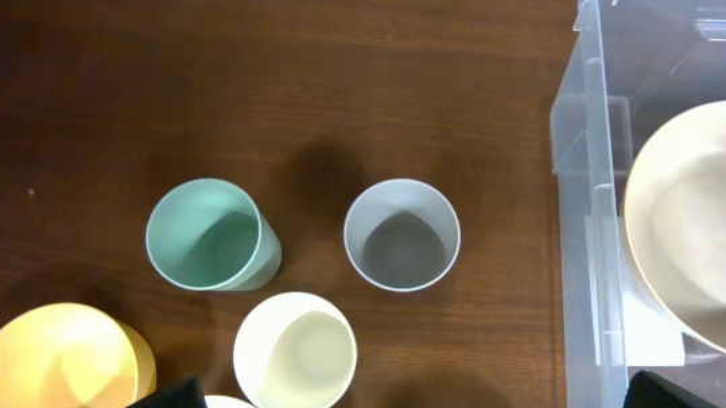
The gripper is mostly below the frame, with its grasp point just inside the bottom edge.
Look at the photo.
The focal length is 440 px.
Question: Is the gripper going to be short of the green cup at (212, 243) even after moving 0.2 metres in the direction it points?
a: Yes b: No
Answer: a

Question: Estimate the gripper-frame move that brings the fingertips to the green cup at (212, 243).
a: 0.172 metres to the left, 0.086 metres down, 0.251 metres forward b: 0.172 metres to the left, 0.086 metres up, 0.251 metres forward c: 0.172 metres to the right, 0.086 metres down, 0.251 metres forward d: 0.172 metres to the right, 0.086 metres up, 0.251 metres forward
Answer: a

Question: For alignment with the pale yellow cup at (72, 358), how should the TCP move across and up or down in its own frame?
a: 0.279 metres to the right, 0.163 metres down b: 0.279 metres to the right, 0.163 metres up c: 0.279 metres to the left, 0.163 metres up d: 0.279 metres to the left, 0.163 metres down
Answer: d

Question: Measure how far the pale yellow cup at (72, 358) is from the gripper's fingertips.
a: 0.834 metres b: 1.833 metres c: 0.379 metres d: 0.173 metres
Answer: c

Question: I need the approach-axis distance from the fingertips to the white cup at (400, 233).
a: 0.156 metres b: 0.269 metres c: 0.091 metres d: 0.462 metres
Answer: b

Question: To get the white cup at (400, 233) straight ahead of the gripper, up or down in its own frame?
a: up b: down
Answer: b

